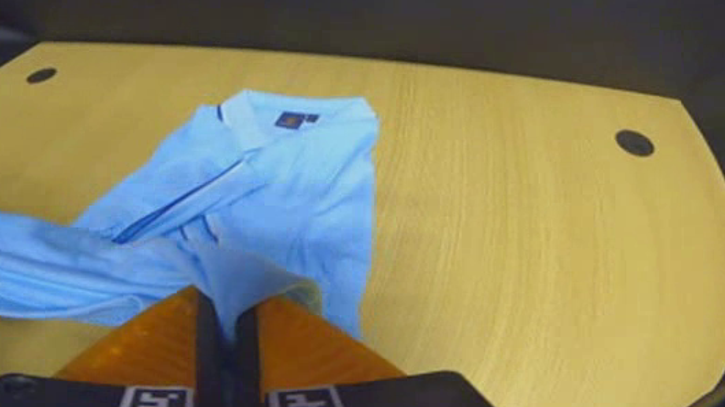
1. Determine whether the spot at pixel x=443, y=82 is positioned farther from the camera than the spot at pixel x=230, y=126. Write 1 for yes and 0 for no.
1
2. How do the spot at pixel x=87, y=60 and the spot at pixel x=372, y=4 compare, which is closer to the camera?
I'd say the spot at pixel x=372, y=4.
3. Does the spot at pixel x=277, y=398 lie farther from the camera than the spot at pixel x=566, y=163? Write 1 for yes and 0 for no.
0
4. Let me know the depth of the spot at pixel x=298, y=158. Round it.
Depth: 42 cm.
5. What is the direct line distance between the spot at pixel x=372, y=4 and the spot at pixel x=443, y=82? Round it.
Looks like 16 cm.
